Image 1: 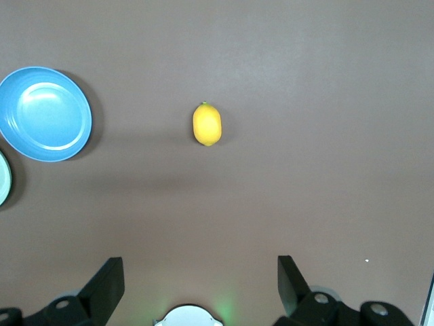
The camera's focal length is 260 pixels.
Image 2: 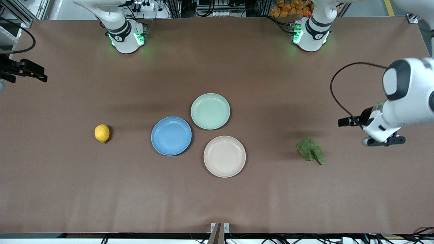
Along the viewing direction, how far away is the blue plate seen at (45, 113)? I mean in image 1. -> Roughly 0.563 m.
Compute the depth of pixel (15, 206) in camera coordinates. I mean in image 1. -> Roughly 0.622 m.
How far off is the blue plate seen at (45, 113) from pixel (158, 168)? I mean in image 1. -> Roughly 0.268 m.
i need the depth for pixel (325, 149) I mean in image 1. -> Roughly 0.612 m.
